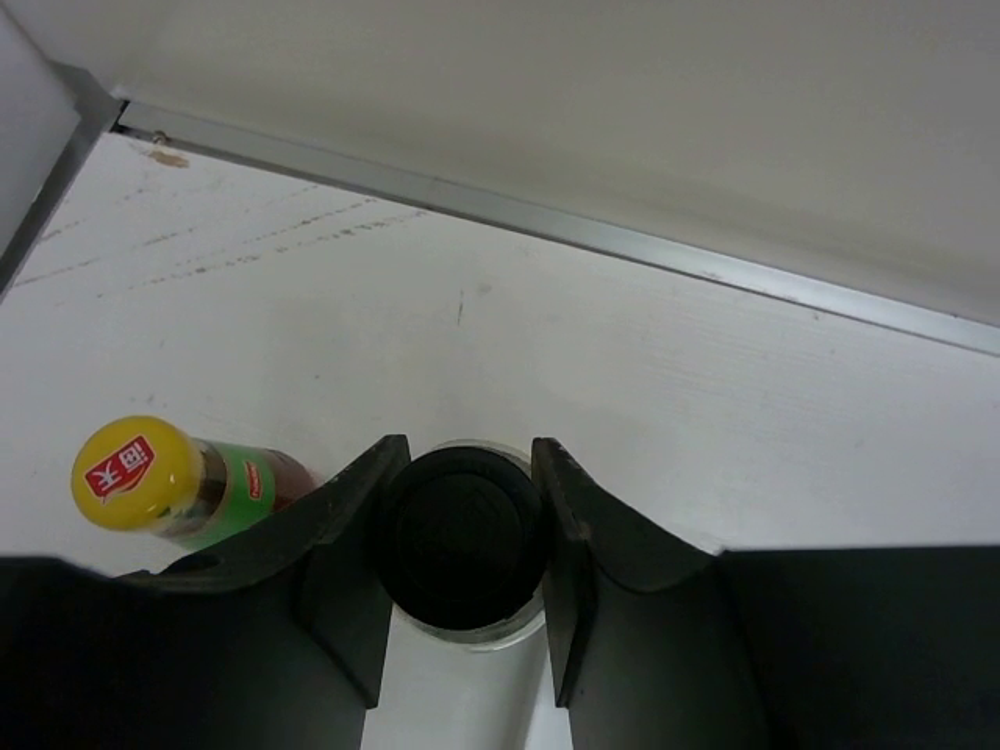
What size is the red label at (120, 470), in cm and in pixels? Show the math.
True size ≈ 1.9 cm
Edges: (91, 491), (152, 450)
Size in pixels = √((152 - 91)² + (491 - 450)²) = 73 px
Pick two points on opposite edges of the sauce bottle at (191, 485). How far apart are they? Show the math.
True size ≈ 3.2 cm
Edges: (176, 541), (204, 441)
Size in pixels = √((204 - 176)² + (541 - 441)²) = 104 px
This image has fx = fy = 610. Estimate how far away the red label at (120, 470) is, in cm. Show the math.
Distance = focal length × true size / size in pixels = 610 × 1.9 / 73 = 15.9 cm
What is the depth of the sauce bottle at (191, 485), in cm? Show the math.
Distance = focal length × true size / size in pixels = 610 × 3.2 / 104 = 18.8 cm
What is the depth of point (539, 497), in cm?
11.4
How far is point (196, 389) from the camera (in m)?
0.38
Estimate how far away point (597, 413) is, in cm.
37.1
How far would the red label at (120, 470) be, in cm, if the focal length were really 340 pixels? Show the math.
Distance = focal length × true size / size in pixels = 340 × 1.9 / 73 = 8.8 cm
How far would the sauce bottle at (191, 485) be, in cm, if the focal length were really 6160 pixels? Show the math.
Distance = focal length × true size / size in pixels = 6160 × 3.2 / 104 = 189.5 cm
